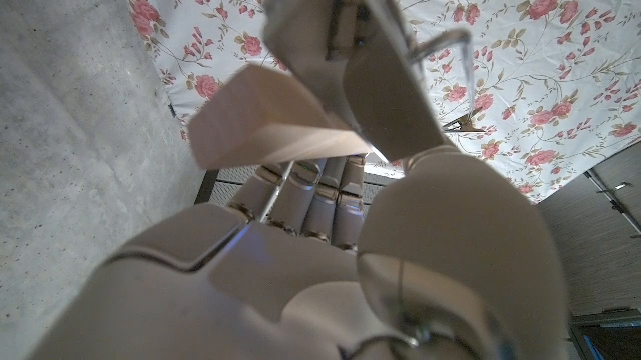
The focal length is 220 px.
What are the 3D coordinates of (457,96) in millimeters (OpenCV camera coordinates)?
(395, -252, 662)

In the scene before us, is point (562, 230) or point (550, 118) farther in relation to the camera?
point (562, 230)

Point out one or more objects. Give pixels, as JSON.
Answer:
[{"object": "stick", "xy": [270, 126]}]

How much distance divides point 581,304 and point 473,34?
2038mm

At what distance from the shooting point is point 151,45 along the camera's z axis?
2.032 ft

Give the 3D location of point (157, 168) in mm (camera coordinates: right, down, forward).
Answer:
(-731, -79, 976)

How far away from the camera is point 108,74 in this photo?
25.71 inches

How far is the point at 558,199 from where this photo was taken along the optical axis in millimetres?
1770

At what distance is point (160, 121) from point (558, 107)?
56.19 inches

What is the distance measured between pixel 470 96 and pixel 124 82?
107.6 cm

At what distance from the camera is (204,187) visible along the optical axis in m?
1.51

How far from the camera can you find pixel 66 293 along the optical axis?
620mm

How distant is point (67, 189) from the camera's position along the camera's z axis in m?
0.58

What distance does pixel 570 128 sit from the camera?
72.6 cm

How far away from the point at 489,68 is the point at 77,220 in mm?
1193

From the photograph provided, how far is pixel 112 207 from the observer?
74.4 centimetres

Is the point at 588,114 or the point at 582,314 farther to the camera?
the point at 582,314
